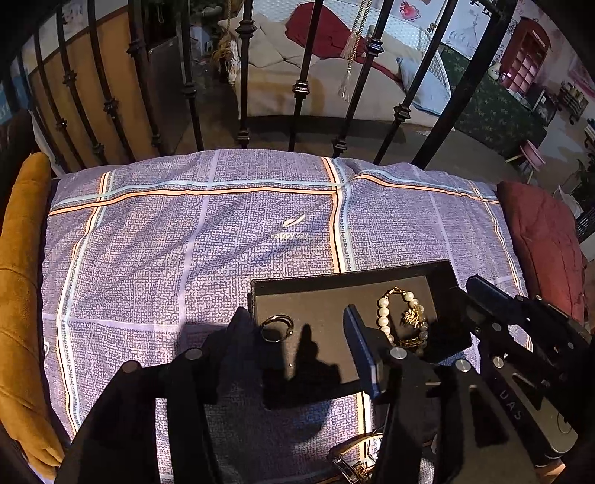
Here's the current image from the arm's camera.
Prompt: Give me the range from the camera to the plaid bedspread seen at 186,242. Give it in inches.
Response: About 8.1 inches

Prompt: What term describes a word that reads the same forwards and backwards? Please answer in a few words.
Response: A palindrome

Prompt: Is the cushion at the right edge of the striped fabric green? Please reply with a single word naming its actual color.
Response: Red

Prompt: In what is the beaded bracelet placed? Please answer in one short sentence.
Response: The beaded bracelet is in the dark, open box.

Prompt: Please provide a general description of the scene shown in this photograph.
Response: A dark, open box holding jewelry rests on a bluish-purple fabric patterned with crossing stripes, with black gripper parts in the foreground. Cushions lie to either side, and dark metal bars stand along the far edge. Beyond the bars is a room with a pale seat holding several cushions.

